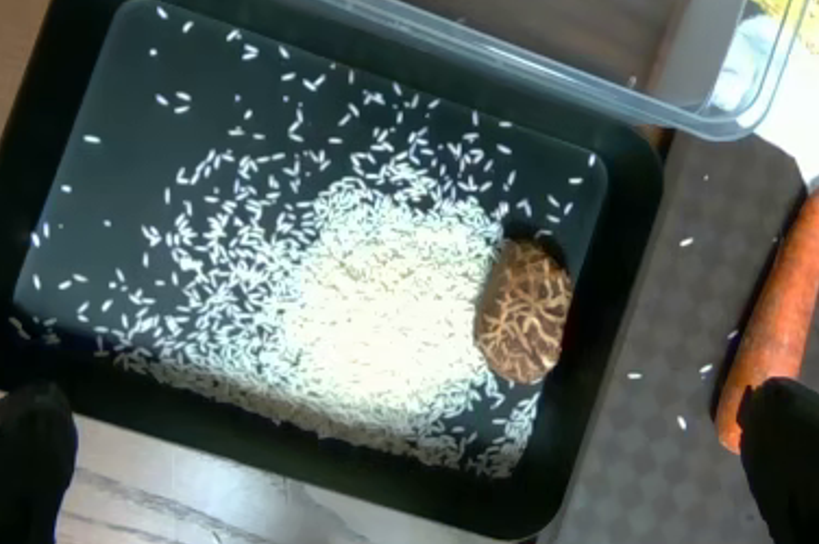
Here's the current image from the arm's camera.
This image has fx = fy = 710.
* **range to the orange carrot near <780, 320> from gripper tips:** 30 cm
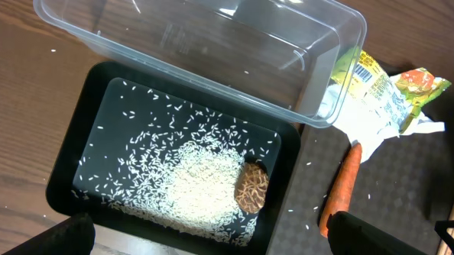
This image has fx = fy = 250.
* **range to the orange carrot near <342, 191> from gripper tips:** 30 cm
